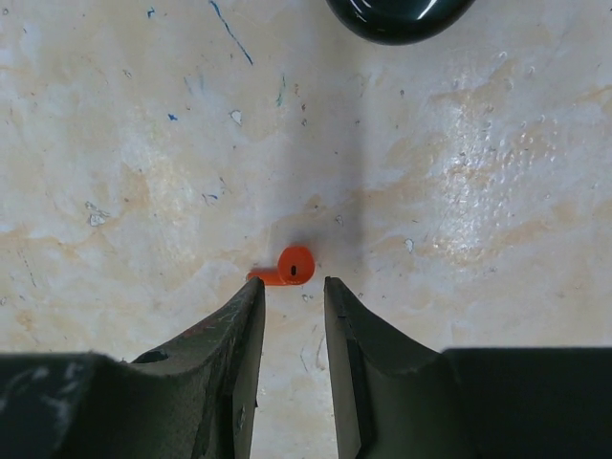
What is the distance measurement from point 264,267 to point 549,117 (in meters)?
0.122

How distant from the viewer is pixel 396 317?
16.9 centimetres

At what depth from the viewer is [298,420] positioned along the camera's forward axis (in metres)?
0.206

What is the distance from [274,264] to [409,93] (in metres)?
0.088

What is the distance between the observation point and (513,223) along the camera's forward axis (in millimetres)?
143

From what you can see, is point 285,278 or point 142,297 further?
point 142,297

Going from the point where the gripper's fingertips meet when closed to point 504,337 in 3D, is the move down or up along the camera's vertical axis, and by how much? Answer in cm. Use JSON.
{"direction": "down", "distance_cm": 2.6}

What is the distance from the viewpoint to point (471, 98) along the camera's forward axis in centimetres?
12.7

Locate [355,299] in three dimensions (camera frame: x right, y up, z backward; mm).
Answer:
(15, -21, -116)

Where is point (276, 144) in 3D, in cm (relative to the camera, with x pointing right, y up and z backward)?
(-1.1, 3.3, -14.3)

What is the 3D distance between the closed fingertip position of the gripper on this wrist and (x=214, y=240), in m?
0.043

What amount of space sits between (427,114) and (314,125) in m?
0.040

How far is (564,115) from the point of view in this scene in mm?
125

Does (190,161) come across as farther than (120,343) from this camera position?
No

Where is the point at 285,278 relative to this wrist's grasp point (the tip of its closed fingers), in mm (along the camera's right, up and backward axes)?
(-5, 1, -7)

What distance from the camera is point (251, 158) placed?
0.147 meters

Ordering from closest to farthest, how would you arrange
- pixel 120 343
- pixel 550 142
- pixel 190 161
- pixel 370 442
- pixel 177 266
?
pixel 370 442, pixel 550 142, pixel 190 161, pixel 177 266, pixel 120 343

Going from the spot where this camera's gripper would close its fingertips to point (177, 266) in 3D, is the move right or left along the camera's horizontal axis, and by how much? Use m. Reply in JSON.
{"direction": "left", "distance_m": 0.056}

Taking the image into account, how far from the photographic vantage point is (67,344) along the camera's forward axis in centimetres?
20.7

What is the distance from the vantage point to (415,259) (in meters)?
0.155

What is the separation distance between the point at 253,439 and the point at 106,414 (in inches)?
8.42

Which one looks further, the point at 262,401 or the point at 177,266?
the point at 262,401

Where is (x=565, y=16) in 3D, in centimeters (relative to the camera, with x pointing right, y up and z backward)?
(8.0, 6.6, -11.4)

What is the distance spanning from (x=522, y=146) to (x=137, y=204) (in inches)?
6.07

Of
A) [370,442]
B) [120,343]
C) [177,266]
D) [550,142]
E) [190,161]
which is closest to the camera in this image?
[370,442]

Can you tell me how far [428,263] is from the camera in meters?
0.155

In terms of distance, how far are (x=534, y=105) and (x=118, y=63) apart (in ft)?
0.489
